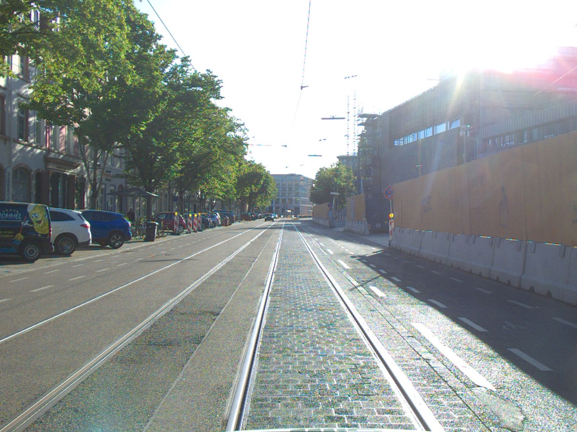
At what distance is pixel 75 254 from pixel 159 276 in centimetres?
965

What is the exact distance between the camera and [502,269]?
13.9 m

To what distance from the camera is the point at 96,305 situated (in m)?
9.59

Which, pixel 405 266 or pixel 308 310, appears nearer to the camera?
pixel 308 310

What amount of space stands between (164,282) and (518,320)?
24.2ft

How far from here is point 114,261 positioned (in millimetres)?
19131

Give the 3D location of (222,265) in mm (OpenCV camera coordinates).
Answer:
(-1895, 1372, 16890)

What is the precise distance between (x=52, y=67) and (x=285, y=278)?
32.9ft

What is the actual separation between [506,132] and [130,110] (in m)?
49.8

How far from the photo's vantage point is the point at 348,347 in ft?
22.0

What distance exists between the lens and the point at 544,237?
470 inches

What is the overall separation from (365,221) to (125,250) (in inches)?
860

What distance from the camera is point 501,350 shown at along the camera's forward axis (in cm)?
678

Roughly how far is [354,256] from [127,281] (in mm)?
10558

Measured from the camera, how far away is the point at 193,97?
36.6 m

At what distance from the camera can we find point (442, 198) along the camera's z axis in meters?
19.6

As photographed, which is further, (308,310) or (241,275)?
(241,275)

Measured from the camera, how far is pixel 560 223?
439 inches

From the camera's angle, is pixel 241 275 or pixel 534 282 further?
pixel 241 275

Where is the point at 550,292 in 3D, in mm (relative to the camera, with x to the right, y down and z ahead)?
(5159, 1432, 11316)

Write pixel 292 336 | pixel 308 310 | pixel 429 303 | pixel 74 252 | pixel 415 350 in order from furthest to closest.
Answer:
pixel 74 252, pixel 429 303, pixel 308 310, pixel 292 336, pixel 415 350

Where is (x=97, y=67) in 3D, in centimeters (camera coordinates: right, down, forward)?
(-546, -407, 1685)

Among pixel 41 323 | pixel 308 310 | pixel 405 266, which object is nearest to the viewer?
pixel 41 323
